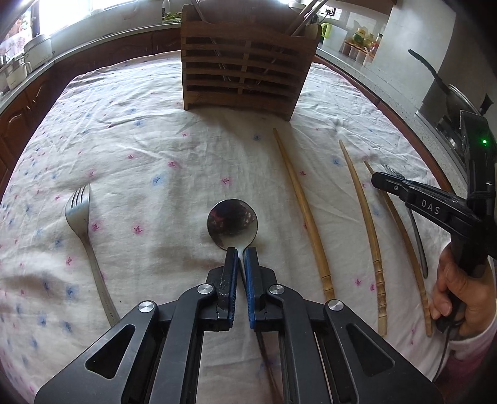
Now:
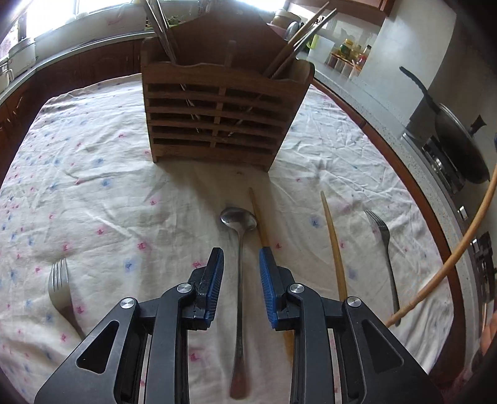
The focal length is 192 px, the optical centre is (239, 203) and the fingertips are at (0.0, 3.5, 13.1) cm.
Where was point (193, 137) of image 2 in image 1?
[223, 84]
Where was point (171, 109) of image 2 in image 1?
[204, 59]
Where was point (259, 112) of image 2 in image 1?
[279, 62]
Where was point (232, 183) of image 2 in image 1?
[258, 123]
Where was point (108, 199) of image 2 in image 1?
[141, 134]
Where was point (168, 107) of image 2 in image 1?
[201, 57]
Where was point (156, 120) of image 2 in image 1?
[191, 68]
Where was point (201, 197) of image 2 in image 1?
[230, 132]
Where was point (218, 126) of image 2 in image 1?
[245, 73]
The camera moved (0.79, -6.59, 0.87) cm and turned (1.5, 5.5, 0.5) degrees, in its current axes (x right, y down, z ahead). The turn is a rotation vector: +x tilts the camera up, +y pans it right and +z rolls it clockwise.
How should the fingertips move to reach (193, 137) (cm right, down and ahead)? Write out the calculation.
In image 1: (223, 84)
Lens distortion: too large to triangulate
Depth ≈ 18.4 cm
Right of the camera ≈ -4.6 cm
Down from the camera ≈ -6.7 cm
From the fingertips = (right, down, depth) − fingertips = (-4.6, -6.7, 18.4) − (0.0, 3.5, 13.1) = (-4.6, -10.2, 5.3) cm
Would the fingertips close on that exact spot? no
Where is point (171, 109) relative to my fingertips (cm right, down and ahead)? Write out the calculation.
In image 1: (204, 59)
Lens distortion: too large to triangulate
Depth ≈ 15.2 cm
Right of the camera ≈ -6.2 cm
Down from the camera ≈ -8.6 cm
From the fingertips = (right, down, depth) − fingertips = (-6.2, -8.6, 15.2) − (0.0, 3.5, 13.1) = (-6.2, -12.1, 2.1) cm
Would the fingertips close on that exact spot? no
